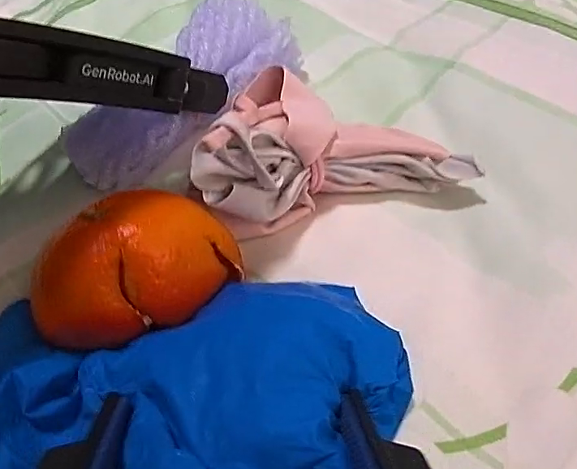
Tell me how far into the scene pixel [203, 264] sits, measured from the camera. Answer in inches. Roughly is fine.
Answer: approx. 6in
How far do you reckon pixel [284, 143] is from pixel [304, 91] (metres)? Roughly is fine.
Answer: approx. 0.03m
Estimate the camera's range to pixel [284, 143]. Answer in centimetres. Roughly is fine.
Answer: approx. 17cm
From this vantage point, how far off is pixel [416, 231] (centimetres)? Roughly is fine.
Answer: approx. 18cm
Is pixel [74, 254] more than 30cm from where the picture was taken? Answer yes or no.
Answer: no
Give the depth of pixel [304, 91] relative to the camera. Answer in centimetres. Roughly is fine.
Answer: approx. 18cm
